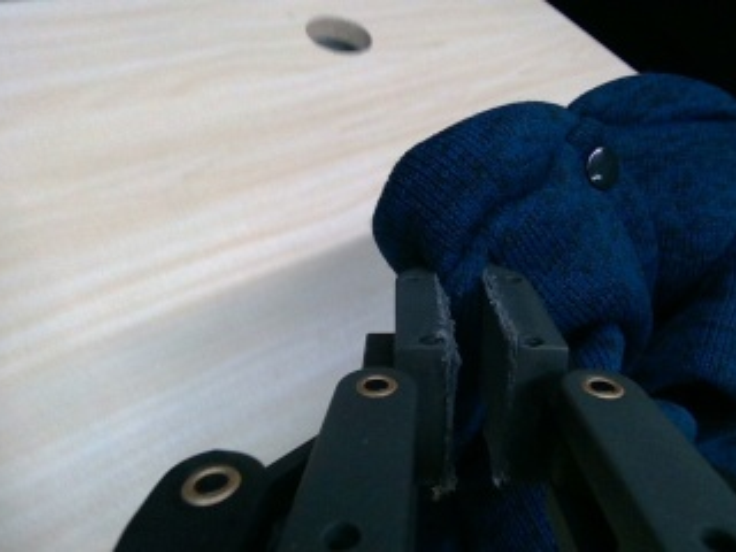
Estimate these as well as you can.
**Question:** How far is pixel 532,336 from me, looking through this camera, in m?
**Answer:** about 0.08 m

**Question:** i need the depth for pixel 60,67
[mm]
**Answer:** about 305 mm

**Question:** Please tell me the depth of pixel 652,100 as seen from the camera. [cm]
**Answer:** about 15 cm

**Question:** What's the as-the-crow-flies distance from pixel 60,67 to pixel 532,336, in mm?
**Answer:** about 332 mm

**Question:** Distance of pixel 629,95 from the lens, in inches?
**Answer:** about 6 in

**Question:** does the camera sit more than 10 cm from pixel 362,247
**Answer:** yes

